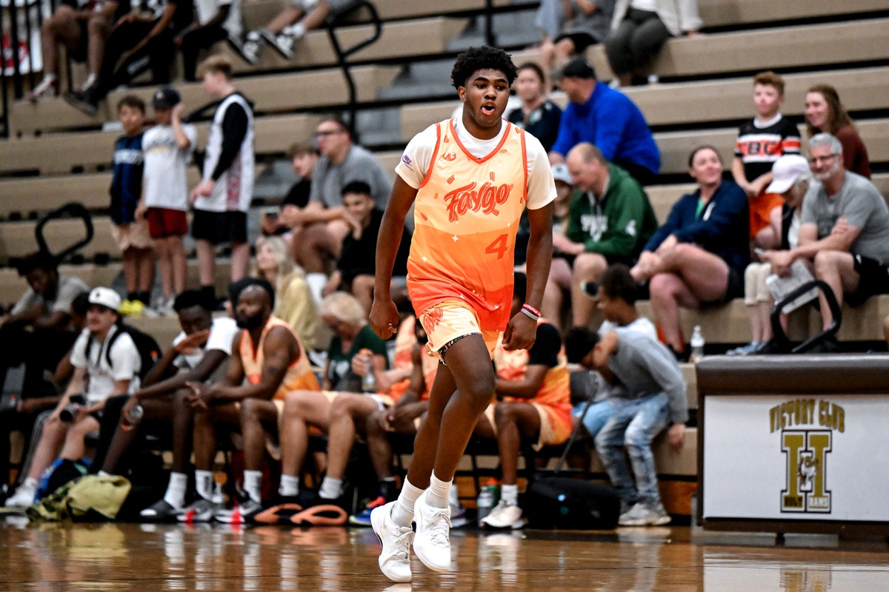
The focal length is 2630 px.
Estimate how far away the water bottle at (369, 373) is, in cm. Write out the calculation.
Opposite edges: (369, 354), (369, 393)
Actual span ≈ 26.1 cm
Apparent span = 393 − 354 = 39 px
Distance from the camera = focal length × actual span ÷ apparent span = 2630 × 26.1 ÷ 39 = 1760.1 cm
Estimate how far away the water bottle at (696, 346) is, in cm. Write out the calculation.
Opposite edges: (696, 325), (696, 362)
Actual span ≈ 24.0 cm
Apparent span = 362 − 325 = 37 px
Distance from the camera = focal length × actual span ÷ apparent span = 2630 × 24.0 ÷ 37 = 1705.9 cm
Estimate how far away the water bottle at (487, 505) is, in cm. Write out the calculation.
Opposite edges: (494, 483), (478, 521)
Actual span ≈ 24.5 cm
Apparent span = √((494 − 478)² + (521 − 483)²) = 41 px
Distance from the camera = focal length × actual span ÷ apparent span = 2630 × 24.5 ÷ 41 = 1571.6 cm
